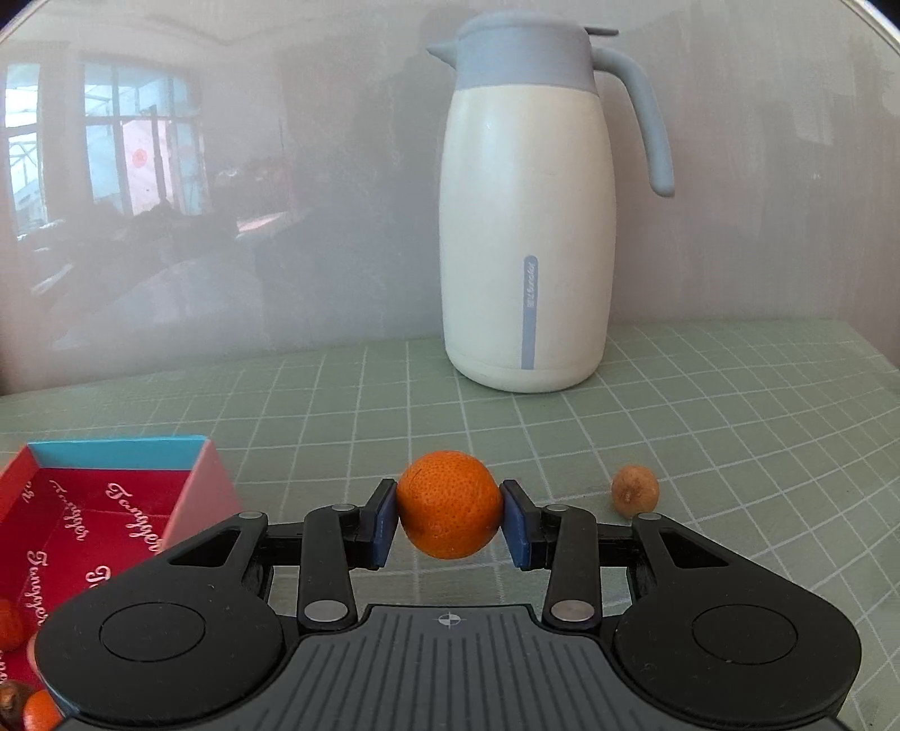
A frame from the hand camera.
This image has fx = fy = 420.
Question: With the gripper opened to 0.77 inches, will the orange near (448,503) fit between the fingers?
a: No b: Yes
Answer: a

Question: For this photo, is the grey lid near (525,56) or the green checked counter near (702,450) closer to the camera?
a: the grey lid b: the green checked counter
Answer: a

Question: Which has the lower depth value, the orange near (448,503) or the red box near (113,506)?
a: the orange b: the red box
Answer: a

